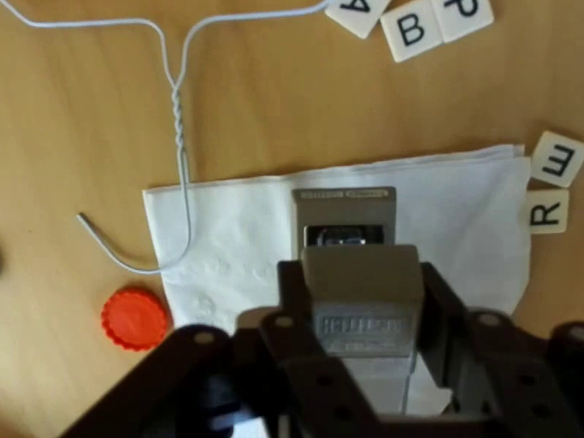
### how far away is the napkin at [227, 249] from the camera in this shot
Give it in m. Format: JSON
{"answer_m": 0.243}

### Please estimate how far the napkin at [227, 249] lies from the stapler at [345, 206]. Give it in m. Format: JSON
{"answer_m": 0.080}

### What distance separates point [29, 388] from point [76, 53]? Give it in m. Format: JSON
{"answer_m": 0.177}

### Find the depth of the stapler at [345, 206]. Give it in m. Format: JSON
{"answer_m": 0.181}

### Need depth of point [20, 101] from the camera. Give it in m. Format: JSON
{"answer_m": 0.232}

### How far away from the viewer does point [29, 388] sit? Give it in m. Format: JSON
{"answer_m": 0.279}

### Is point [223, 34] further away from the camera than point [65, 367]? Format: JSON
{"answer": false}

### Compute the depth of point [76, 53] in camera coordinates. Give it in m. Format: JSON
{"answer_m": 0.224}

